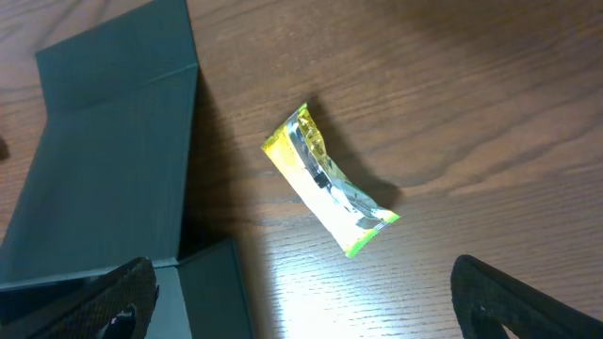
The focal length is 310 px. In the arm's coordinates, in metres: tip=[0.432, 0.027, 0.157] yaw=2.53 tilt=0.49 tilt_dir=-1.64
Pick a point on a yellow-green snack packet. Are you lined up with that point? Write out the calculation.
Yellow-green snack packet: pixel (349, 212)
Spot straight below the gripper: (348, 214)
Error right in the picture: about 0.000 m
Error up in the picture: about 0.002 m
Picture right, in the arm's axes = (cos(yaw), sin(yaw)) = (cos(2.53), sin(2.53)) = (-0.819, 0.574)
Picture up, in the arm's axes = (-sin(yaw), cos(yaw)) = (-0.574, -0.819)
Move = error right * picture right + error up * picture up = 0.000 * (-0.819, 0.574) + 0.002 * (-0.574, -0.819) = (-0.001, -0.002) m
New position = tip + move = (0.432, 0.027) + (-0.001, -0.002) = (0.431, 0.025) m
Distance to move = sqrt((-0.001)^2 + (-0.002)^2) = 0.002 m
Lined up (within 0.02 m)? 0.002 < 0.02, so yes
